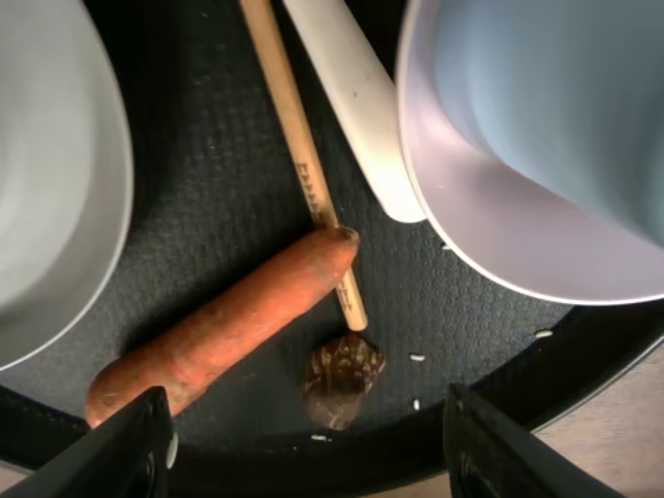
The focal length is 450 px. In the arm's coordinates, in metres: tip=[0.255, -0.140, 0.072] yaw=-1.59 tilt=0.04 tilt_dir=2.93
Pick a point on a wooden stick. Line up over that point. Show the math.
Wooden stick: pixel (327, 220)
Going straight down, the gripper lands at: (310, 270)
Error right in the picture ≈ 0.006 m
Error up in the picture ≈ 0.010 m
Picture right, in the arm's axes = (cos(yaw), sin(yaw)) = (cos(-1.59), sin(-1.59)) = (-0.019, -1.000)
Picture up, in the arm's axes = (-sin(yaw), cos(yaw)) = (1.000, -0.019)
Move = error right × picture right + error up × picture up = 0.006 × (-0.019, -1.000) + 0.010 × (1.000, -0.019) = (0.010, -0.006) m
Target = tip + move = (0.255, -0.140) + (0.010, -0.006) = (0.265, -0.146) m
Distance to move = √(0.010² + (-0.006)²) = 0.012 m
Already lined up (within 0.02 m)? 0.012 < 0.02, so yes
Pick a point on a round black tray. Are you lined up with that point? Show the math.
Round black tray: pixel (219, 202)
Going straight down, the gripper lands at: (310, 270)
Error right in the picture ≈ -0.032 m
Error up in the picture ≈ 0.013 m
Picture right, in the arm's axes = (cos(yaw), sin(yaw)) = (cos(-1.59), sin(-1.59)) = (-0.019, -1.000)
Picture up, in the arm's axes = (-sin(yaw), cos(yaw)) = (1.000, -0.019)
Move = error right × picture right + error up × picture up = -0.032 × (-0.019, -1.000) + 0.013 × (1.000, -0.019) = (0.014, 0.032) m
Target = tip + move = (0.255, -0.140) + (0.014, 0.032) = (0.269, -0.108) m
Distance to move = √(0.014² + 0.032²) = 0.035 m
Lined up (within 0.02 m)? 0.035 ≥ 0.02, so no
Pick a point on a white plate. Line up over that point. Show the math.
White plate: pixel (554, 253)
Going straight down, the gripper lands at: (310, 270)
Error right in the picture ≈ 0.069 m
Error up in the picture ≈ 0.015 m
Picture right, in the arm's axes = (cos(yaw), sin(yaw)) = (cos(-1.59), sin(-1.59)) = (-0.019, -1.000)
Picture up, in the arm's axes = (-sin(yaw), cos(yaw)) = (1.000, -0.019)
Move = error right × picture right + error up × picture up = 0.069 × (-0.019, -1.000) + 0.015 × (1.000, -0.019) = (0.014, -0.069) m
Target = tip + move = (0.255, -0.140) + (0.014, -0.069) = (0.269, -0.209) m
Distance to move = √(0.014² + (-0.069)²) = 0.070 m
Already lined up (within 0.02 m)? 0.070 ≥ 0.02, so no
